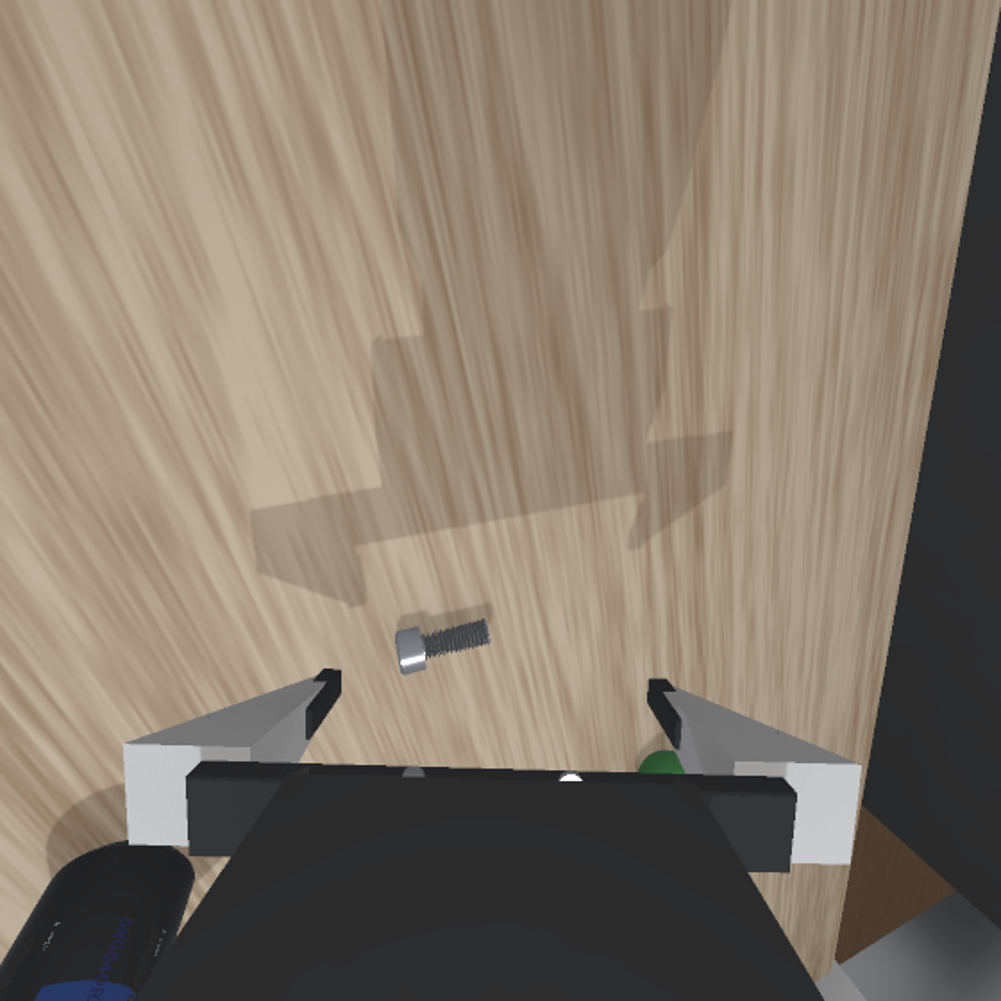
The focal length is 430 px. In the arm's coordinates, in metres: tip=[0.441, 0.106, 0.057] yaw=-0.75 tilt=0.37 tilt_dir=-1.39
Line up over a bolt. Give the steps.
Bolt: pixel (445, 640)
Going straight down, the gripper lands at: (463, 607)
Error right in the image ≈ -0.011 m
Error up in the image ≈ -0.007 m
Image right, in the arm's axes = (cos(yaw), sin(yaw)) = (cos(-0.75), sin(-0.75)) = (0.732, -0.682)
Image up, in the arm's axes = (-sin(yaw), cos(yaw)) = (0.682, 0.732)
Move = error right · image right + error up · image up = -0.011 · (0.732, -0.682) + (-0.007) · (0.682, 0.732) = (-0.013, 0.002) m
Goal = tip + move = (0.441, 0.106) + (-0.013, 0.002) = (0.428, 0.108) m
Distance to move = √((-0.013)² + 0.002²) = 0.013 m
Lined up before the move (within 0.02 m)? 0.013 < 0.02, so yes
